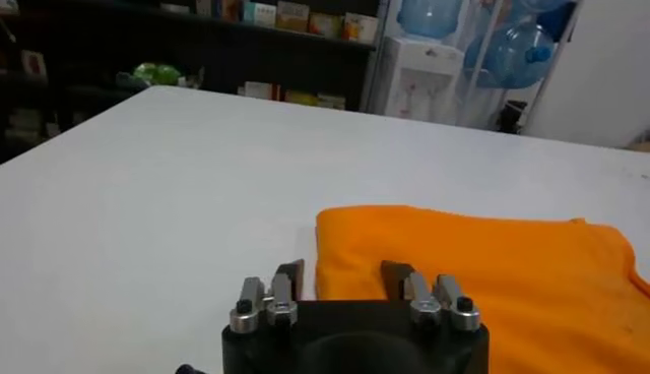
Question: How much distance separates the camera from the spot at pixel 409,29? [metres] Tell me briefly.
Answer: Roughly 1.438 m from the viewpoint.

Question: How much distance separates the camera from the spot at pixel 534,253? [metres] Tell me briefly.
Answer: Roughly 0.286 m from the viewpoint.

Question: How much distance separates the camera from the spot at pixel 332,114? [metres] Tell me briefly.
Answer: Roughly 0.599 m from the viewpoint.

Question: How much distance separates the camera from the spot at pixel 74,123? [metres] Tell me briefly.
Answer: Roughly 1.658 m from the viewpoint.

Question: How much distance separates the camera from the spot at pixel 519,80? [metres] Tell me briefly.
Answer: Roughly 1.415 m from the viewpoint.

